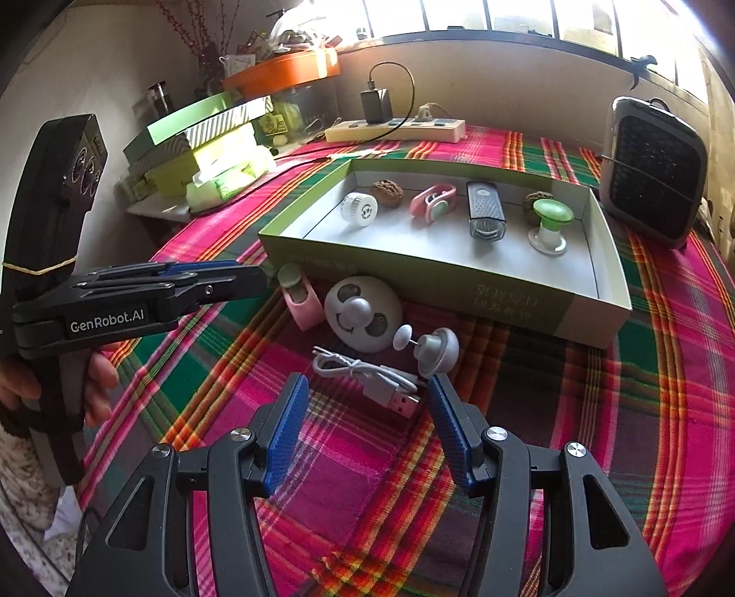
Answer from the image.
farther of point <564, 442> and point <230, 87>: point <230, 87>
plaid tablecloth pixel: <574, 413>
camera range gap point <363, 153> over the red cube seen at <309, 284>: no red cube in view
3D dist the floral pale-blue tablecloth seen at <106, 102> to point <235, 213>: not found
